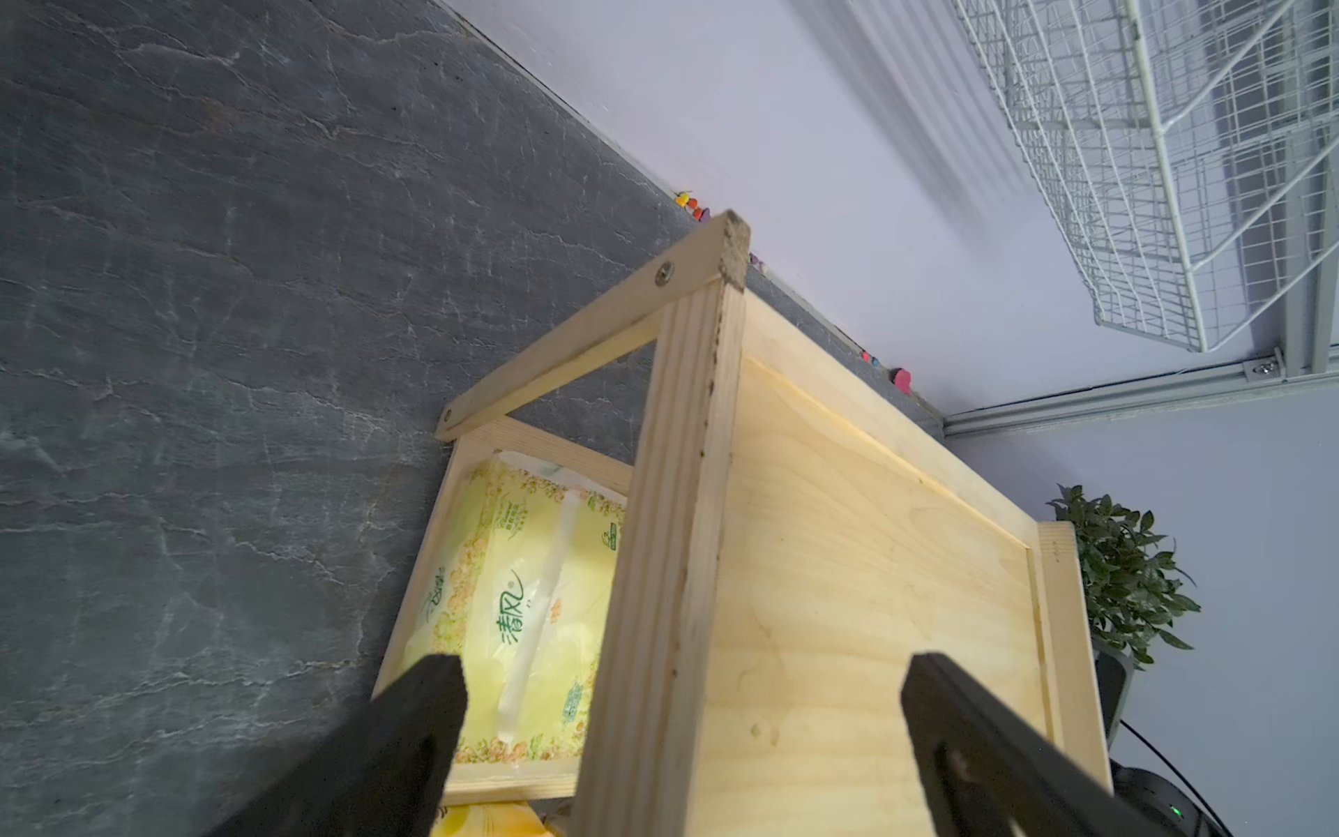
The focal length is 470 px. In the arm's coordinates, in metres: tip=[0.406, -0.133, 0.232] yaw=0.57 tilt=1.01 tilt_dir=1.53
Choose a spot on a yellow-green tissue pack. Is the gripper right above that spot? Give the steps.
Yellow-green tissue pack: pixel (513, 608)
Going straight down, the gripper lands at: (440, 621)
Offset right in the picture ~ 0.033 m
Offset up in the picture ~ 0.004 m
Picture right, in the arm's axes = (cos(yaw), sin(yaw)) = (cos(0.57), sin(0.57)) = (0.842, 0.540)
Picture up, in the arm's axes = (-sin(yaw), cos(yaw)) = (-0.540, 0.842)
Move = offset right * picture right + offset up * picture up = 0.033 * (0.842, 0.540) + 0.004 * (-0.540, 0.842) = (0.026, 0.021) m
Target = tip + move = (0.406, -0.133) + (0.026, 0.021) = (0.432, -0.112) m
Distance to move = sqrt(0.026**2 + 0.021**2) = 0.033 m
Lined up (within 0.02 m)? 0.033 >= 0.02, so no
